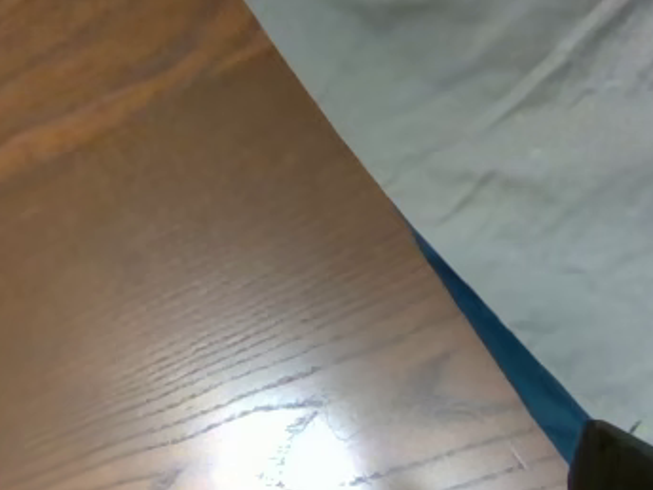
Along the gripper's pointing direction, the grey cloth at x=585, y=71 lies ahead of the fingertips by 22.9 cm.
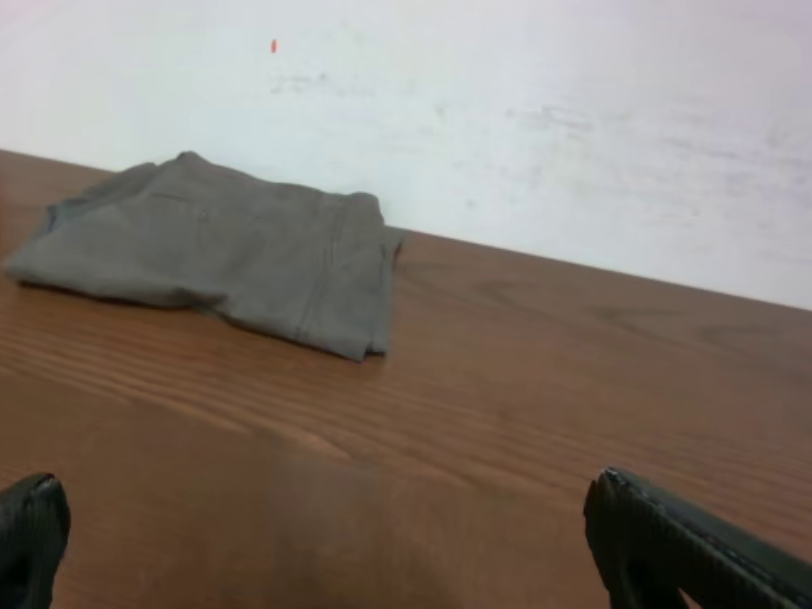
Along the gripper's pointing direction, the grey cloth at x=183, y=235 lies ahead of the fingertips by 40.0 cm.
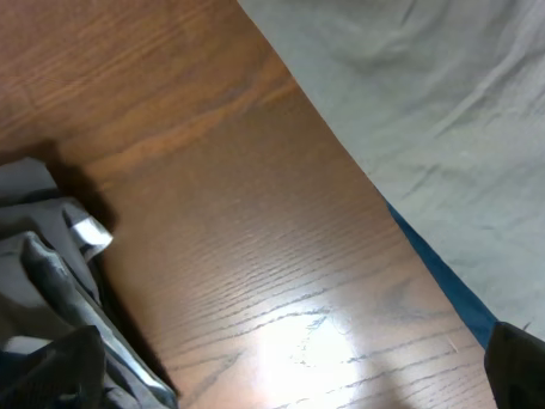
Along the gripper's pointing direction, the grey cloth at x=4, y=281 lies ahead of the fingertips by 19.5 cm.
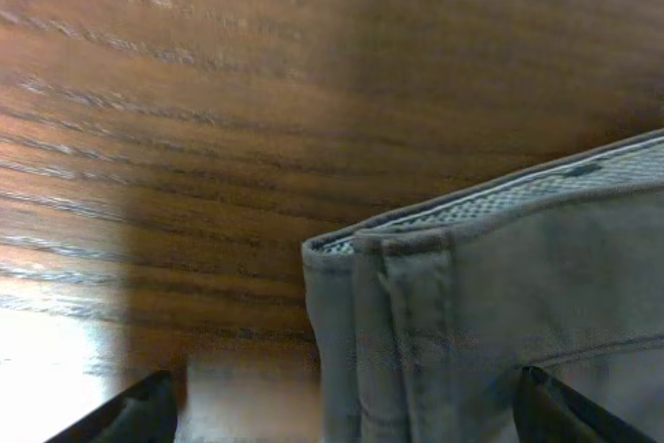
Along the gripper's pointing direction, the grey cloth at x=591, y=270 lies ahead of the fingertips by 2.4 cm.
